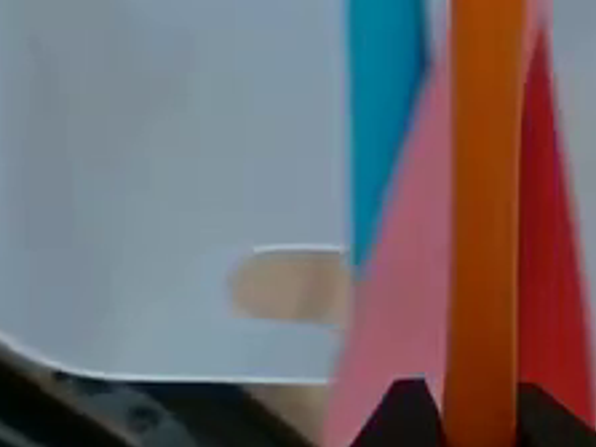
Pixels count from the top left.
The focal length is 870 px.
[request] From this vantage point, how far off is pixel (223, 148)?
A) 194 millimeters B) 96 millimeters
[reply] A) 194 millimeters
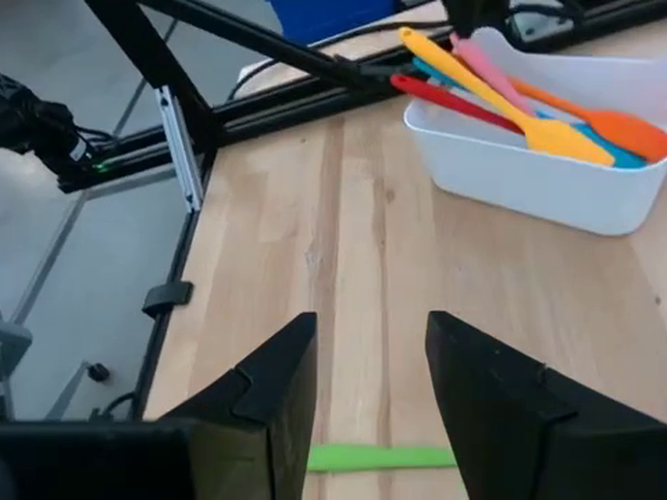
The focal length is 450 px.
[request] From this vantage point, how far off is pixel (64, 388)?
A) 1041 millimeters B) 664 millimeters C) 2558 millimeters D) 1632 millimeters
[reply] D) 1632 millimeters
